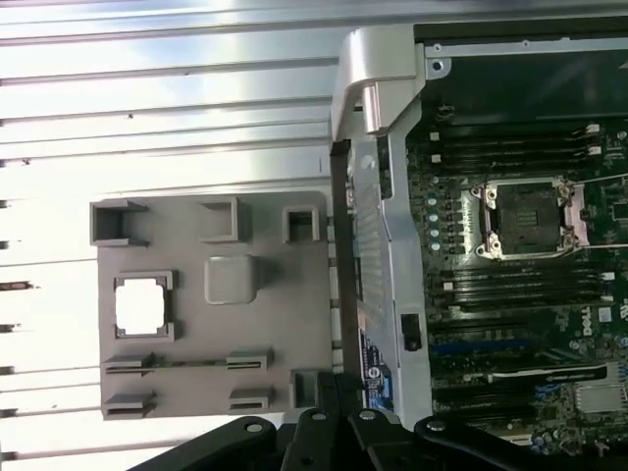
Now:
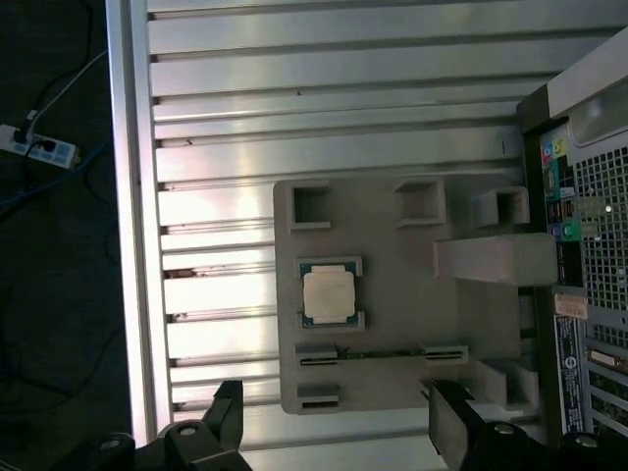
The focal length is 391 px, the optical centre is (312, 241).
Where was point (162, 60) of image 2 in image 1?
[7, 84]
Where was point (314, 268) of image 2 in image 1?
[127, 282]
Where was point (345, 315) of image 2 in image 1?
[155, 326]
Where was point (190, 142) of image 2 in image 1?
[28, 162]
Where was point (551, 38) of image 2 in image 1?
hidden
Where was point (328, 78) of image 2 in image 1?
[156, 103]
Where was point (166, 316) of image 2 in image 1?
[1, 326]
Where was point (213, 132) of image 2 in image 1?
[50, 154]
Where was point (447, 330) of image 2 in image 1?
[260, 341]
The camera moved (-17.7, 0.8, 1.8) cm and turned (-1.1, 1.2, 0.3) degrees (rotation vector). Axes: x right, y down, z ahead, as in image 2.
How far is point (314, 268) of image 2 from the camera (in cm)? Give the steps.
Match in image 1: (127, 282)
Lens distortion: small
With the camera's turn undone = (127, 282) rotated by (1.1, -1.2, -0.3) degrees = (117, 276)
Disparity in x = 117 - 314 = -197 px
Pixels from centre = 117 - 312 = -195 px
Depth = (focal length * move right - pixels from centre * move ahead) / disparity = (391 * (-17.7) - (-195) * 1.8) / (-197) = (-6920.7 - (-351)) / (-197) = -6569.7 / (-197) = 33.3 cm
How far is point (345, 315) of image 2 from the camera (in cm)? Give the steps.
Match in image 1: (155, 326)
Lens distortion: small
With the camera's turn undone = (155, 326) rotated by (1.1, -1.2, -0.3) degrees = (146, 320)
Disparity in x = 146 - 345 = -199 px
Pixels from centre = 146 - 312 = -166 px
Depth = (focal length * move right - pixels from centre * move ahead) / disparity = (391 * (-17.7) - (-166) * 1.8) / (-199) = (-6920.7 - (-298.8)) / (-199) = -6621.9 / (-199) = 33.3 cm
